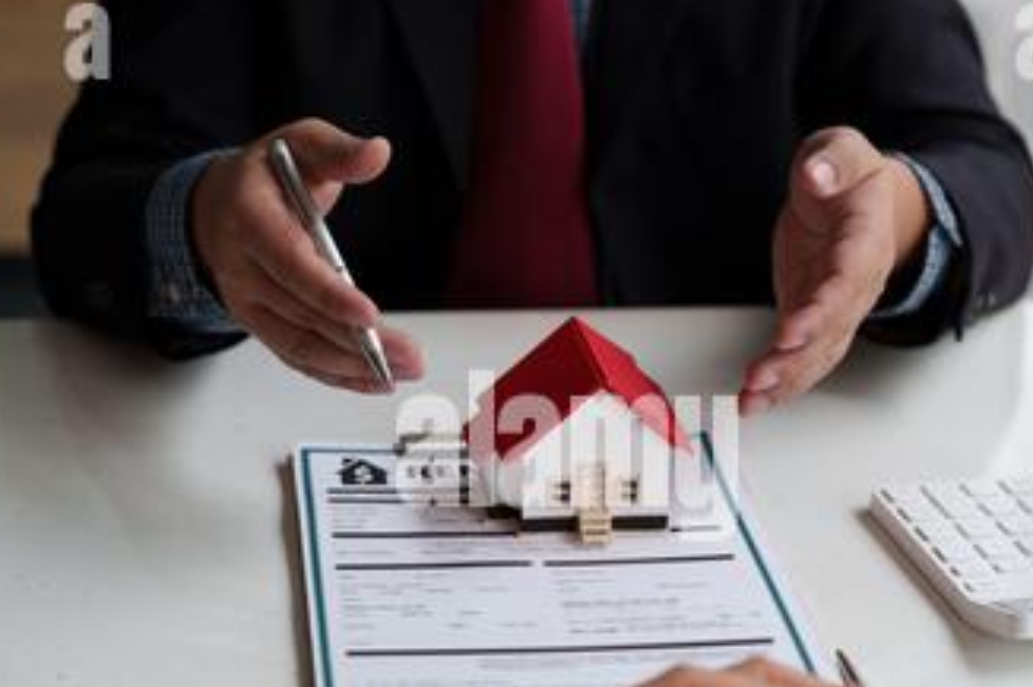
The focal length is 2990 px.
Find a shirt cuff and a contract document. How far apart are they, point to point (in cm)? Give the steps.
Shirt cuff: pixel (179, 254), depth ≈ 148.0 cm
Contract document: pixel (511, 618), depth ≈ 128.1 cm
Gap in the image plane ≈ 24.0 cm
Depth gap = 148.0 - 128.1 = 19.9 cm
Straight-line distance = √(gap in the image plane² + depth gap²) = √(24.0² + 19.9²) = 31.2 cm
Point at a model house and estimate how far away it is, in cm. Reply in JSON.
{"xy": [578, 438], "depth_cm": 134.4}
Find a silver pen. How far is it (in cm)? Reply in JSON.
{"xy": [324, 248], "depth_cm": 138.3}
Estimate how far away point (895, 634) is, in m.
1.299
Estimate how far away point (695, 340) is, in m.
1.566
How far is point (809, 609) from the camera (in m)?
1.315
